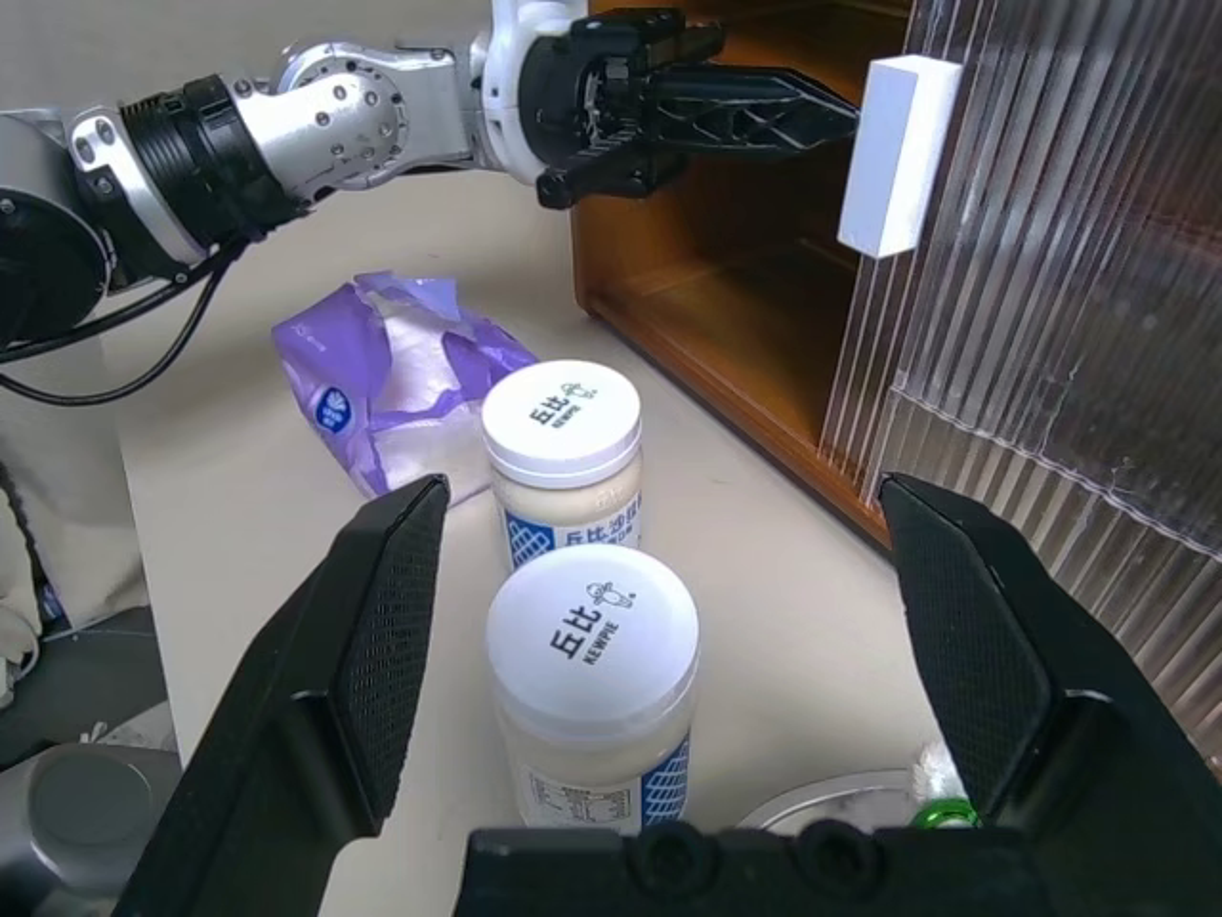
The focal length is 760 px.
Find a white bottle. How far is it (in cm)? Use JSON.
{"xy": [592, 625], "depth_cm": 17.3}
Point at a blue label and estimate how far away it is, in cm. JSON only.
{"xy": [333, 411], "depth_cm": 31.2}
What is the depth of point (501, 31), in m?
0.275
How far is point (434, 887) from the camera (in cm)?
21.6
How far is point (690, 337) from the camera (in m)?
0.388
